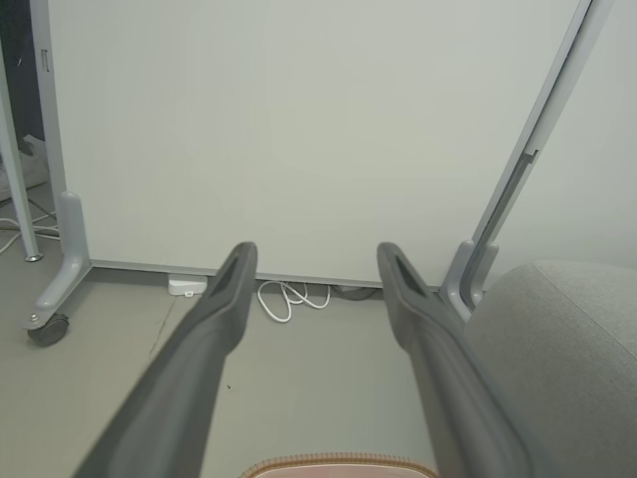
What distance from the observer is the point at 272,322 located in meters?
0.798

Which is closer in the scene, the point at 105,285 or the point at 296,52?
the point at 296,52

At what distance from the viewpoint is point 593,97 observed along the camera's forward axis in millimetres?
685

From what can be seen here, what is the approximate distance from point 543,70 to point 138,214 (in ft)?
3.047

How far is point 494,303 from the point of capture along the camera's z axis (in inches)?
24.64

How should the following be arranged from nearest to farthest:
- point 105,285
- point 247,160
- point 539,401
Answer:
point 539,401 → point 247,160 → point 105,285

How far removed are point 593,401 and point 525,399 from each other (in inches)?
4.62

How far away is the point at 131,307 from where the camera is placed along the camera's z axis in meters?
0.754

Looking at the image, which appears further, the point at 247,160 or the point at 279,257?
the point at 279,257

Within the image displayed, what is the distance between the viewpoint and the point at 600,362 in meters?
0.415

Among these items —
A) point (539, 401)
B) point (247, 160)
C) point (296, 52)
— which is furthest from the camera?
point (247, 160)

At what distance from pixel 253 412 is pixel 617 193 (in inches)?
41.42

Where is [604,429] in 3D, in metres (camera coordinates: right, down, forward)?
(0.362, 0.243, 0.386)

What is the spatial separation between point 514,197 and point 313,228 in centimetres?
52.1

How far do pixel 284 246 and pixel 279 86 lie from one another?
0.363m

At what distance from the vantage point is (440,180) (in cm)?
75.6

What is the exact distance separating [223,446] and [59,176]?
0.609 m

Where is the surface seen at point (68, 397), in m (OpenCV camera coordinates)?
(-0.428, 0.272, 0.557)

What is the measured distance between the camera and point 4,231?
906 millimetres

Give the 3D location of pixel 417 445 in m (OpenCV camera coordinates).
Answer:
(0.184, 0.384, 0.596)

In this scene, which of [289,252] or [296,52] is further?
[289,252]

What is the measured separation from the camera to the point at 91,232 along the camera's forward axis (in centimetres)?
72.3

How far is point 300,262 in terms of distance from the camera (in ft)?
2.718
